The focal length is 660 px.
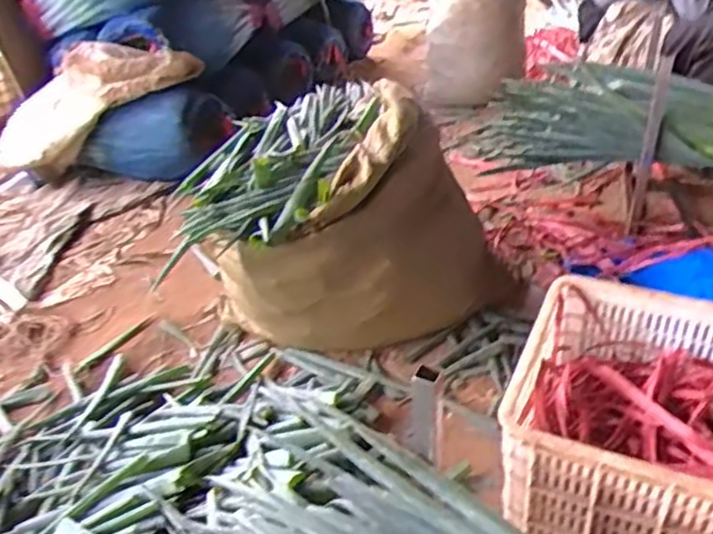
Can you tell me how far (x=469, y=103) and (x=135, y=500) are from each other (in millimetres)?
1787

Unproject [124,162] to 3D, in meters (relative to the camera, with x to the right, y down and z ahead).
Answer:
(-0.621, -0.280, 1.815)

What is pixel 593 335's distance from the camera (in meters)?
1.06

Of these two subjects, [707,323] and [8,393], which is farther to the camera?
[8,393]

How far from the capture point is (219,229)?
3.749ft

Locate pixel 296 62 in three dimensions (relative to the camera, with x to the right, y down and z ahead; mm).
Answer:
(-203, -701, 2277)

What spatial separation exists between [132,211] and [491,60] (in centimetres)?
126.5

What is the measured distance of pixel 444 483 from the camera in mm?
705

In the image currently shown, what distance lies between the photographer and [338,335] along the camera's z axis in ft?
4.38

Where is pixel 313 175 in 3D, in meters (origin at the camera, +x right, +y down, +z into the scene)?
(-0.076, -0.164, 1.186)

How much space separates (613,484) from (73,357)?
109.3 centimetres

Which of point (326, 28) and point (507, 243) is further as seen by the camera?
point (326, 28)

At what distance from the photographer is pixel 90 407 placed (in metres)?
1.28

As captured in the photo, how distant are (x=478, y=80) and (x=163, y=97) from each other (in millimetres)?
1097

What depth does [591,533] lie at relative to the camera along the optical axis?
87.3 cm

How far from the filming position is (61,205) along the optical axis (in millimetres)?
1883

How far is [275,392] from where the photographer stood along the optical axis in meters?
1.31

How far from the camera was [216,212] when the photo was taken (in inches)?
46.27

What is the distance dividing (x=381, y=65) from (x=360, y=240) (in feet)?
5.30

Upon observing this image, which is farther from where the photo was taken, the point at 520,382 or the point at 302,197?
the point at 302,197

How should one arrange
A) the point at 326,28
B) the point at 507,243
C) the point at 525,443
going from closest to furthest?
the point at 525,443 < the point at 507,243 < the point at 326,28

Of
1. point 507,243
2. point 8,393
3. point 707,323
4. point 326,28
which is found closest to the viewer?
point 707,323

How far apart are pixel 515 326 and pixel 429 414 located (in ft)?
2.31
